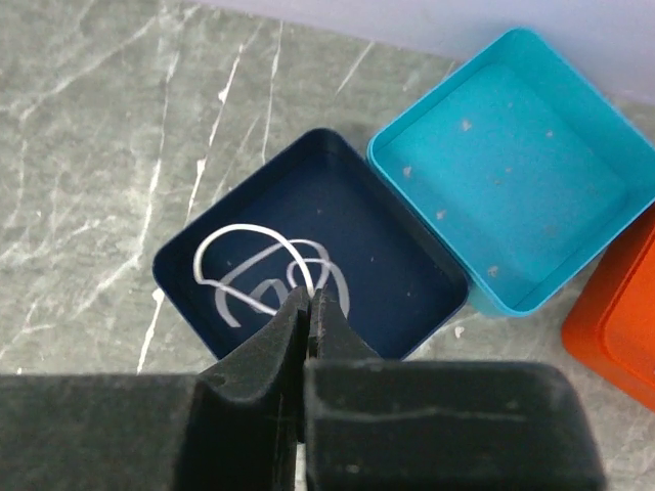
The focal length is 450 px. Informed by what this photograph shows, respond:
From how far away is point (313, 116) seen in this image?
1.372 ft

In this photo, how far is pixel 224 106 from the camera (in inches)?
16.59

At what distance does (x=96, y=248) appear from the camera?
1.311 ft

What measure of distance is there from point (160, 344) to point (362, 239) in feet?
0.649

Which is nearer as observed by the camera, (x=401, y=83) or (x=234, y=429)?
(x=234, y=429)

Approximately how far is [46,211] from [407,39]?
0.372 metres

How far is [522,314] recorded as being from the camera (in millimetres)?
328

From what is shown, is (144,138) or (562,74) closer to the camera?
(562,74)

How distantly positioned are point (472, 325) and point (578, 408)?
0.371m

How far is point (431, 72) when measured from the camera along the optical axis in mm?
425

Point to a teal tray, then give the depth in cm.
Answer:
(516,165), 40.5 cm

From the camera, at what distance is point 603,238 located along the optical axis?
0.351 metres

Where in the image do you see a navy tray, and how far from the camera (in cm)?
(403, 277), 38.8 cm

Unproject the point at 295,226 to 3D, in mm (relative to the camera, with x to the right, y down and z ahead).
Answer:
(-29, -17, 398)

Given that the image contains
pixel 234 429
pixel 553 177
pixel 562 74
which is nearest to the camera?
pixel 234 429

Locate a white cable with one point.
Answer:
(242,227)

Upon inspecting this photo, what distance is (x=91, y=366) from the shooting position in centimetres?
38.2

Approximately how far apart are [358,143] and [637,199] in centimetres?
25.0

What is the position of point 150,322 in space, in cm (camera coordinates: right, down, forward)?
(-15.4, 6.7, 38.8)

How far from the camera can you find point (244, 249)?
0.396 m
